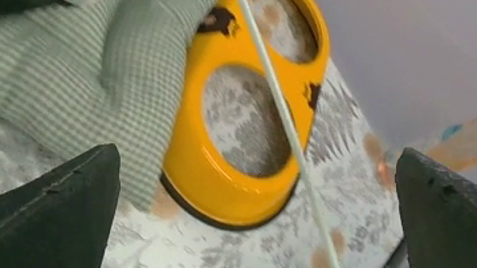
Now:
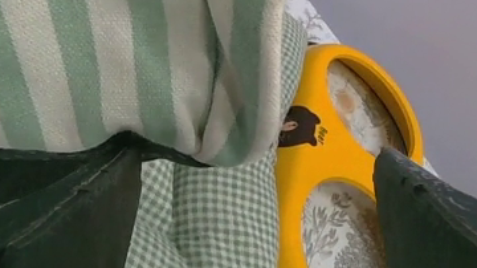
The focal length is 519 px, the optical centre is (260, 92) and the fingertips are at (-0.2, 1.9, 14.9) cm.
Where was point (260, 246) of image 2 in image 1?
[162, 91]
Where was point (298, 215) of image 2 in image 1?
[203, 82]
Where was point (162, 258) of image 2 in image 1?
[86, 84]
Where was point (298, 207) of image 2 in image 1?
[204, 77]
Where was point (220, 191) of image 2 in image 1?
[137, 49]
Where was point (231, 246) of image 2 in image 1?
[139, 86]
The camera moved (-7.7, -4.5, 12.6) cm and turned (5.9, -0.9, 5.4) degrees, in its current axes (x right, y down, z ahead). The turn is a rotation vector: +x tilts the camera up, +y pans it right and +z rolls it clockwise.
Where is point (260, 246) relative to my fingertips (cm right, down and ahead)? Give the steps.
In image 1: (162, 91)
Lens distortion: small
With the camera's turn undone = (162, 91) rotated by (-5.9, 0.9, -5.4) degrees = (173, 153)
Parallax in y = 153 - 246 = -93 px
Pixels from centre = 153 - 92 = 61 px
Depth = (focal length * move down - pixels from centre * move ahead) / parallax = (519 * (-4.5) - 61 * 12.6) / (-93) = (-2335.5 - 768.6) / (-93) = -3104.1 / (-93) = 33.4 cm
Right of the camera = (x - centre x) * depth / focal length = (260 - 260) * 33.4 / 519 = 0.0 cm
Down from the camera = (y - centre y) * depth / focal length = (246 - 92) * 33.4 / 519 = 9.9 cm
From the fingertips = (right, down, depth) - fingertips = (0.0, 9.9, 33.4) - (-0.2, 1.9, 14.9) = (0.2, 8.0, 18.5) cm
Would the fingertips close on that exact spot? no
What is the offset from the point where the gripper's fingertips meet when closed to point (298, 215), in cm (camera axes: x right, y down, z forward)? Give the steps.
In image 1: (203, 82)
Lens distortion: small
With the camera's turn undone = (203, 82) rotated by (-5.9, 0.9, -5.4) degrees = (213, 140)
Parallax in x = 213 - 298 = -85 px
Pixels from centre = 213 - 260 = -47 px
Depth = (focal length * move right - pixels from centre * move ahead) / parallax = (519 * (-7.7) - (-47) * 12.6) / (-85) = (-3996.3 - (-592.2)) / (-85) = -3404.1 / (-85) = 40.0 cm
Right of the camera = (x - centre x) * depth / focal length = (298 - 260) * 40.0 / 519 = 2.9 cm
Down from the camera = (y - centre y) * depth / focal length = (215 - 92) * 40.0 / 519 = 9.5 cm
From the fingertips = (right, down, depth) - fingertips = (2.9, 9.5, 40.0) - (-0.2, 1.9, 14.9) = (3.1, 7.6, 25.1) cm
Would the fingertips close on that exact spot? no
